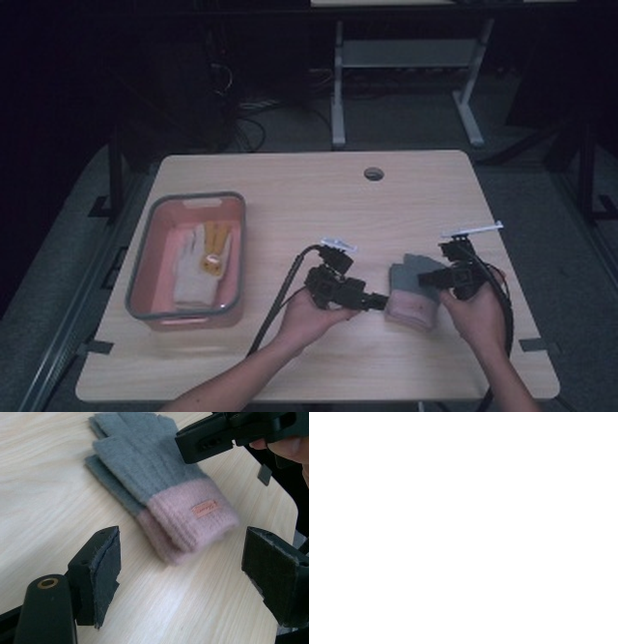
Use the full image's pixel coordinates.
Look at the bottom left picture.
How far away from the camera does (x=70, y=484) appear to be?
16.6cm

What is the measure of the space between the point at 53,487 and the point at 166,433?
0.425ft

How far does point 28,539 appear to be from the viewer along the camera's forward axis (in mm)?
137

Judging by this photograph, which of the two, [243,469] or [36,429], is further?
[243,469]

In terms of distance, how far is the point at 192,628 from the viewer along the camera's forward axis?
0.163m

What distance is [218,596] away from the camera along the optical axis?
0.186m

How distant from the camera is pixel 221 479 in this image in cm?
26.3

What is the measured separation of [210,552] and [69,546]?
0.417 feet

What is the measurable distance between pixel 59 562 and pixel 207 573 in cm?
12.5

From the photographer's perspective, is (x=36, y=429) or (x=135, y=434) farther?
(x=135, y=434)

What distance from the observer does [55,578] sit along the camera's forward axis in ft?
0.225

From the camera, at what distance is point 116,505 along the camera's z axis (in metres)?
0.177

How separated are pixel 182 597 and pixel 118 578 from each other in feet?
0.184

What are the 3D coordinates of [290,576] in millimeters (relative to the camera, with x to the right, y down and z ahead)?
(46, 16, 68)

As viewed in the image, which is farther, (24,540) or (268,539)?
(24,540)

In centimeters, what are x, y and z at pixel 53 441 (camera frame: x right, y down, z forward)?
(-8.2, -7.1, 17.5)

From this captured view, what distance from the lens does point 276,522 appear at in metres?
0.282
